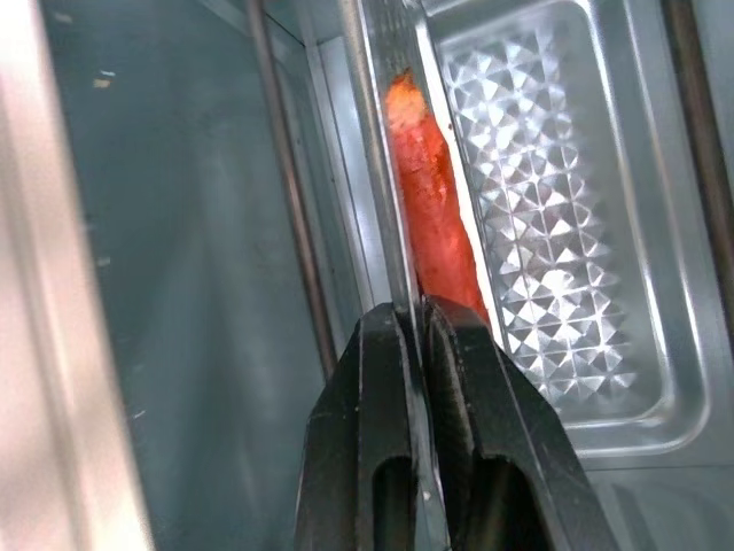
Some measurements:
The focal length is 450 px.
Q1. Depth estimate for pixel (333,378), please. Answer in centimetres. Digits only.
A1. 7.1

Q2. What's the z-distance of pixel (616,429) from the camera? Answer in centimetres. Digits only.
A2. 28.1

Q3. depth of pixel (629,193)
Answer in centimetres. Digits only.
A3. 27.1

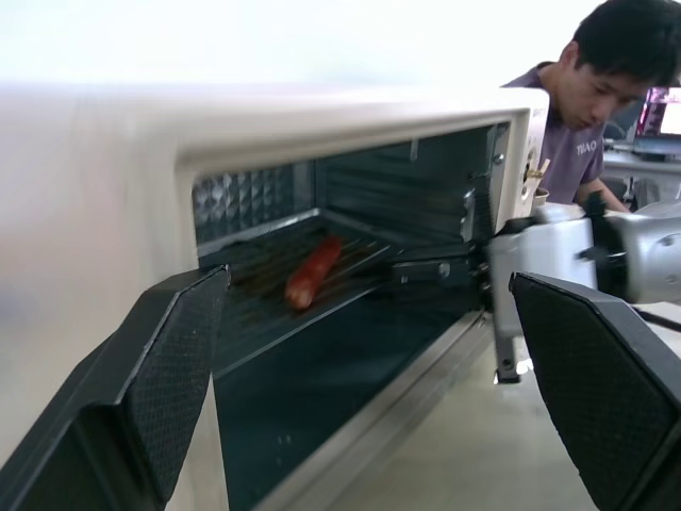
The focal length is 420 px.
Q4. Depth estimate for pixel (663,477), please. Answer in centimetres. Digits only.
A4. 6.0

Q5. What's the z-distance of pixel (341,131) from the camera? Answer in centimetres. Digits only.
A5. 14.4

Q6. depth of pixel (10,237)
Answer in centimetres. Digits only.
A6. 10.7

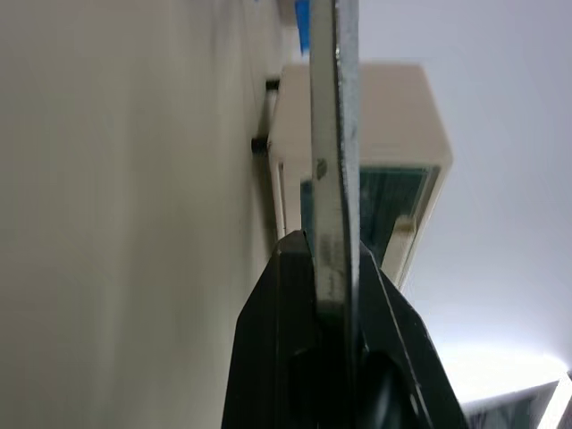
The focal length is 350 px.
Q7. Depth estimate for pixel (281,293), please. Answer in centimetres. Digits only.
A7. 6.6

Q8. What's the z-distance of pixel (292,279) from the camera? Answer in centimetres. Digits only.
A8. 6.9

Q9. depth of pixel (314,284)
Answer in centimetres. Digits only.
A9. 6.7

